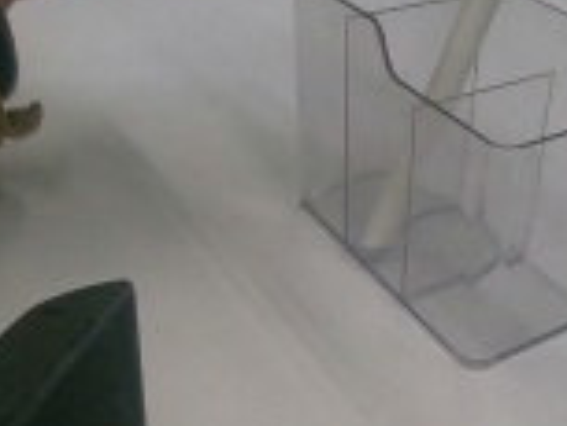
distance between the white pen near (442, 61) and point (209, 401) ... 152 millimetres.
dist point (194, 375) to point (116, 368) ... 184 millimetres.
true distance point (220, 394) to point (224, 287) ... 57 millimetres.
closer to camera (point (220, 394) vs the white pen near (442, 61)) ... Point (220, 394).
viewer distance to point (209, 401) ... 260 millimetres.
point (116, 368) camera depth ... 90 millimetres.
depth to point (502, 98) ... 277 millimetres.
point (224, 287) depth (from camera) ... 311 millimetres.
